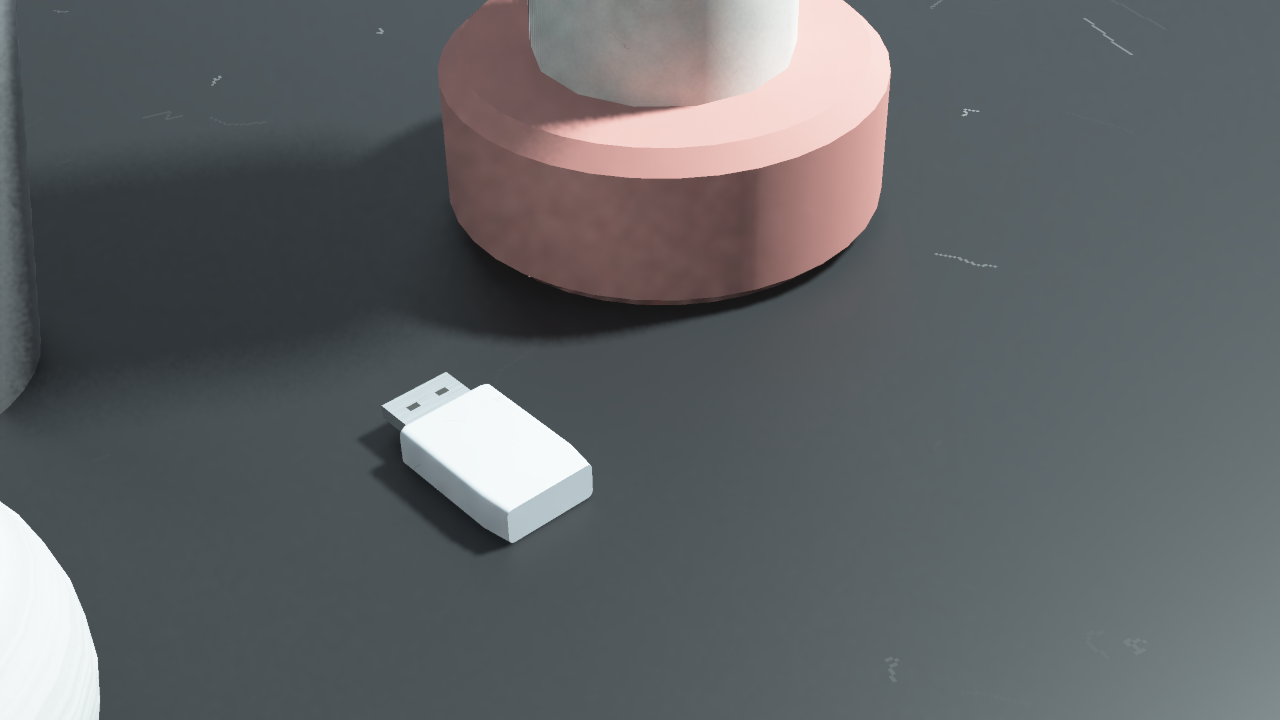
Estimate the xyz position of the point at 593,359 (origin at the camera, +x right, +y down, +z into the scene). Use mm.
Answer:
(-9, 0, 326)

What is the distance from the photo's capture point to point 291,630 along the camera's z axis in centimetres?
27.2

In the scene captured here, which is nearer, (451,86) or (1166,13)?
(451,86)

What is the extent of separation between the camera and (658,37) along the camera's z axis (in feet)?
1.05

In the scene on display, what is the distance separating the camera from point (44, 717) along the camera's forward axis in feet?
0.68

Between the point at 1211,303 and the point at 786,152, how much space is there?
0.09m

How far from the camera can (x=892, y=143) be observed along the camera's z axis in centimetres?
38.6

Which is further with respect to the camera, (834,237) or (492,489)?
(834,237)

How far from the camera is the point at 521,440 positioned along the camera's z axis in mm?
295

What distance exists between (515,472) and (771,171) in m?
0.08

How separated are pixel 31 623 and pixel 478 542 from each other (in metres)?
0.09

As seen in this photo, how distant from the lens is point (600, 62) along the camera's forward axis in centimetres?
32.7

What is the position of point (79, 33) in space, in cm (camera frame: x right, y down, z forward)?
(-13.8, -8.0, 43.3)

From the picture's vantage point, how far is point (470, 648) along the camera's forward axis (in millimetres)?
269

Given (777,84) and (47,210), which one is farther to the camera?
(47,210)

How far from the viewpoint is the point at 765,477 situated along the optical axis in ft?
0.98

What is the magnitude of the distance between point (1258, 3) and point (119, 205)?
27.7cm
